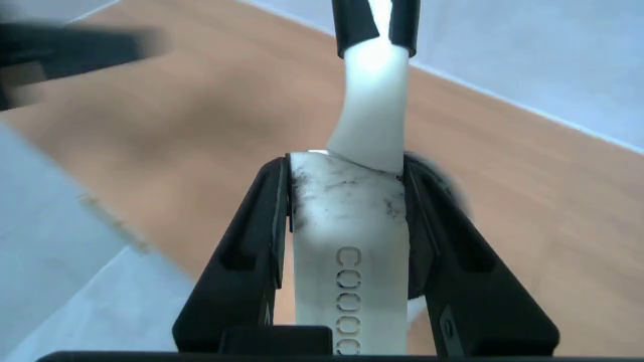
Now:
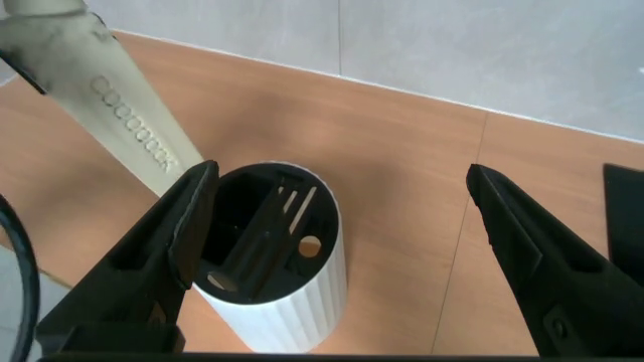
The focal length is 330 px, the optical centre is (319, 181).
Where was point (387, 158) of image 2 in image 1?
[469, 161]
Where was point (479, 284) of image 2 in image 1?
[563, 314]
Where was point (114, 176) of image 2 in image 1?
[182, 130]
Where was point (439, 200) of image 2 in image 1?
[522, 216]
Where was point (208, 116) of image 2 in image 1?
[281, 85]
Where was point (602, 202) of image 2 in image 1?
out of view
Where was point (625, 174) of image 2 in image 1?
out of view
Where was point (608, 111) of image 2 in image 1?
out of view
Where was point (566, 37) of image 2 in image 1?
out of view
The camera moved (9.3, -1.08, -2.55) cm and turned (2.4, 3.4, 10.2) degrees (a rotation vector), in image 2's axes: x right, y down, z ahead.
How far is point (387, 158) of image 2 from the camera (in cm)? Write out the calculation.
Same point in image 1: (469, 161)
Lens distortion: small
Corrected for the turn = (469, 161) rotated by (-2.4, -3.4, -10.2) degrees = (441, 151)
Disparity in x = 441 - 387 = 54 px
Pixels from centre = 441 - 319 = 122 px
Depth = (focal length * move right - pixels from centre * move ahead) / disparity = (330 * 9.3 - 122 * (-2.55)) / 54 = (3069 - (-311.1)) / 54 = 3380.1 / 54 = 62.6 cm
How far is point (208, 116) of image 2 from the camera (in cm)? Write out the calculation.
Same point in image 1: (281, 85)
Lens distortion: small
Corrected for the turn = (281, 85) rotated by (-2.4, -3.4, -10.2) degrees = (246, 109)
Disparity in x = 246 - 208 = 38 px
Pixels from centre = 246 - 319 = -73 px
Depth = (focal length * move right - pixels from centre * move ahead) / disparity = (330 * 9.3 - (-73) * (-2.55)) / 38 = (3069 - 186.15) / 38 = 2882.85 / 38 = 75.9 cm
